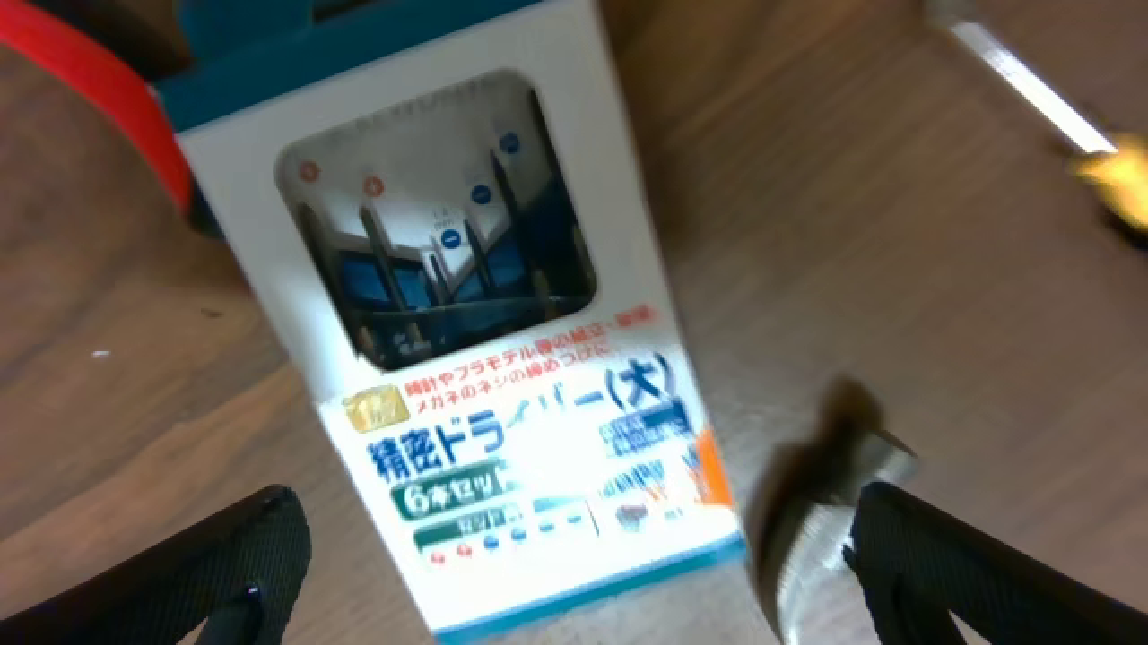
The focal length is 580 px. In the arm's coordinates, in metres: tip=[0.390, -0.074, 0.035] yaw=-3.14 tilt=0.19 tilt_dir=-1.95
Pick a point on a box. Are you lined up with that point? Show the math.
Box: pixel (404, 135)
Going straight down, the gripper lands at: (559, 456)
Error right in the picture ≈ -0.030 m
Error up in the picture ≈ 0.064 m
Picture right, in the arm's axes = (cos(yaw), sin(yaw)) = (cos(-3.14), sin(-3.14)) = (-1.000, -0.002)
Picture up, in the arm's axes = (-sin(yaw), cos(yaw)) = (0.002, -1.000)
Move = error right × picture right + error up × picture up = -0.030 × (-1.000, -0.002) + 0.064 × (0.002, -1.000) = (0.030, -0.064) m
Goal = tip + move = (0.390, -0.074) + (0.030, -0.064) = (0.420, -0.138) m
Length of the move = √(0.030² + (-0.064)²) = 0.071 m
Lined up (within 0.02 m)? 0.071 ≥ 0.02, so no
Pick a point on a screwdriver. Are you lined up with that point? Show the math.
Screwdriver: pixel (1109, 163)
Going straight down, the gripper lands at: (559, 456)
Error right in the picture ≈ 0.120 m
Error up in the picture ≈ 0.060 m
Picture right, in the arm's axes = (cos(yaw), sin(yaw)) = (cos(-3.14), sin(-3.14)) = (-1.000, -0.002)
Picture up, in the arm's axes = (-sin(yaw), cos(yaw)) = (0.002, -1.000)
Move = error right × picture right + error up × picture up = 0.120 × (-1.000, -0.002) + 0.060 × (0.002, -1.000) = (-0.120, -0.060) m
Goal = tip + move = (0.390, -0.074) + (-0.120, -0.060) = (0.270, -0.134) m
Length of the move = √((-0.120)² + (-0.060)²) = 0.134 m
Lined up (within 0.02 m)? 0.134 ≥ 0.02, so no
